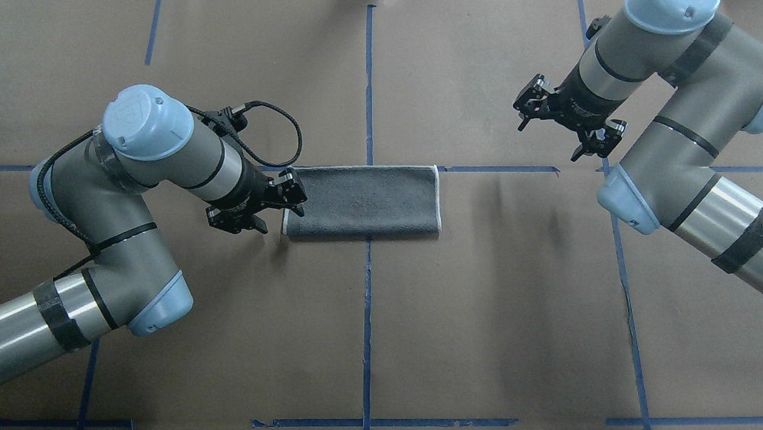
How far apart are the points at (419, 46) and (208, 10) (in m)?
0.408
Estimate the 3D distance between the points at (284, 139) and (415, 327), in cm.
38.9
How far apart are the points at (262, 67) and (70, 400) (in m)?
0.619
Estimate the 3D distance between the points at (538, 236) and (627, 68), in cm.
33.0
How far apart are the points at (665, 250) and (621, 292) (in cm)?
10.8
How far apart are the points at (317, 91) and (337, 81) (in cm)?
4.3
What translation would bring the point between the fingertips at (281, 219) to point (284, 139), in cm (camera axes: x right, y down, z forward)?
-1.2, -13.9, 8.5
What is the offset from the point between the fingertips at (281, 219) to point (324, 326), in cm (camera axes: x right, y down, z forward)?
7.0, 16.2, -2.9
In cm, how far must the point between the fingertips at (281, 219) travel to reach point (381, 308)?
20.7
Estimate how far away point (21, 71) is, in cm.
96.2
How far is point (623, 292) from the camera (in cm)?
82.5
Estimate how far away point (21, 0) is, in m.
1.018
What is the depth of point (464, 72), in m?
0.971
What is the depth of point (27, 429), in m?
0.740
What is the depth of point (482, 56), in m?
0.980
